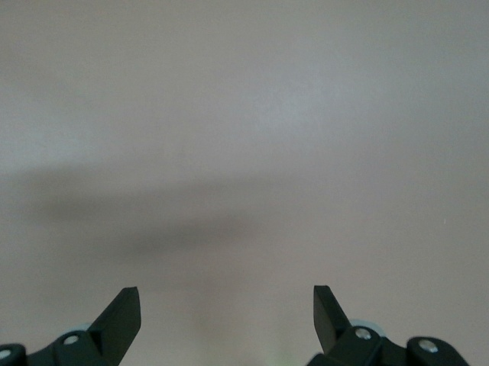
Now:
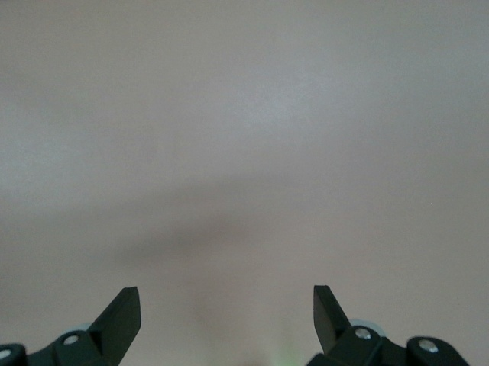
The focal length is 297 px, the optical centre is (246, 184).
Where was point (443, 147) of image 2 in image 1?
[461, 162]
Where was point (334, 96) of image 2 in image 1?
[348, 104]
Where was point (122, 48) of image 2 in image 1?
[135, 45]
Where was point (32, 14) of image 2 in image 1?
[49, 7]
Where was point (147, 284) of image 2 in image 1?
[148, 284]
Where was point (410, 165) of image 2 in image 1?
[425, 180]
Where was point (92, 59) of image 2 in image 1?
[104, 54]
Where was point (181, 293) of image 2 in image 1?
[180, 295]
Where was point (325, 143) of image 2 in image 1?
[337, 152]
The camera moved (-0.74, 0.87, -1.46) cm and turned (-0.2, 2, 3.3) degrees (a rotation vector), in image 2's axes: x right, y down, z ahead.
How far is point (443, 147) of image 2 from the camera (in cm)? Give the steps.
In image 1: (461, 162)
Lens distortion: small
With the camera's turn undone = (461, 162) rotated by (0.2, -2, -3.3) degrees = (444, 150)
Parallax in y = 150 − 147 = 3 px, too small to triangulate
Estimated depth ≈ 62.3 cm
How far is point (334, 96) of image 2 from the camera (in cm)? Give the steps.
In image 1: (348, 104)
Lens distortion: small
With the camera's turn undone = (348, 104) rotated by (0.2, -2, -3.3) degrees = (332, 98)
Parallax in x = 332 − 334 = -2 px, too small to triangulate
Estimated depth ≈ 60.7 cm
